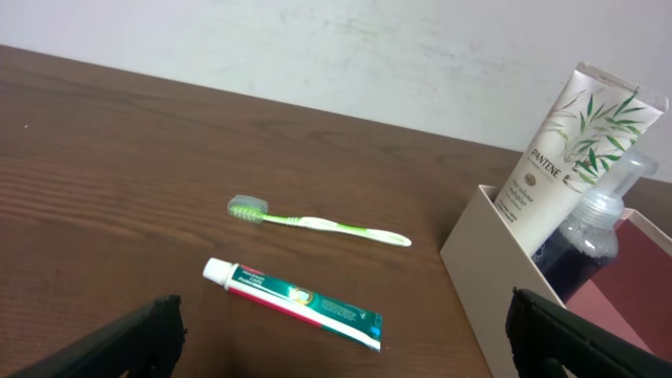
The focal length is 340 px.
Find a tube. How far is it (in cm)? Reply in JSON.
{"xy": [605, 110], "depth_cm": 22.0}
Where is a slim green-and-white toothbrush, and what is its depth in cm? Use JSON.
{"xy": [248, 208], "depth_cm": 33.3}
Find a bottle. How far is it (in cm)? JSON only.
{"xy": [580, 250], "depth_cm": 25.5}
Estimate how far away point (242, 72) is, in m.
0.550
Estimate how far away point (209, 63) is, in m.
0.538
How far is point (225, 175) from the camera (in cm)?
38.6
